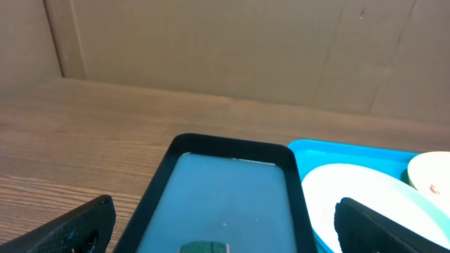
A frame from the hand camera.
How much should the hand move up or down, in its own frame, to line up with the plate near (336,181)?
down: 15.2cm

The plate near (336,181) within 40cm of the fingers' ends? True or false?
true

